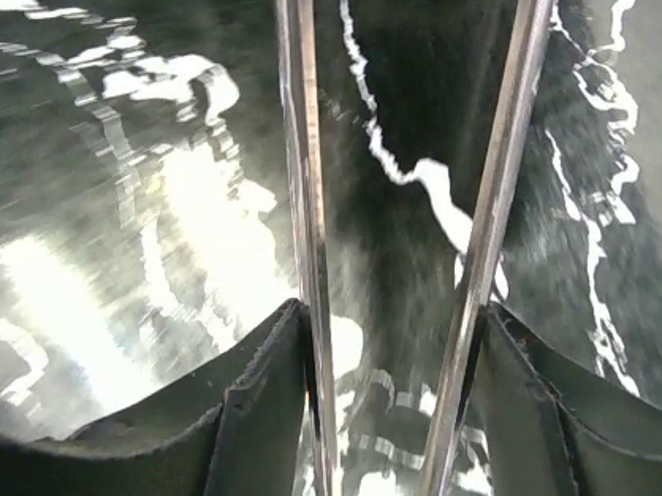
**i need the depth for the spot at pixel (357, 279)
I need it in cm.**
17.6 cm

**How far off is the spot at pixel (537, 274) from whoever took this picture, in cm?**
17.0 cm

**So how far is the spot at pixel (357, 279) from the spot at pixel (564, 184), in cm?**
6.2 cm

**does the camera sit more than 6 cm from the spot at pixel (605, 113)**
Yes

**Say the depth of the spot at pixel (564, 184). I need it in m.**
0.158 m

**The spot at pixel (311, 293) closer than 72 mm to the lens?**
No

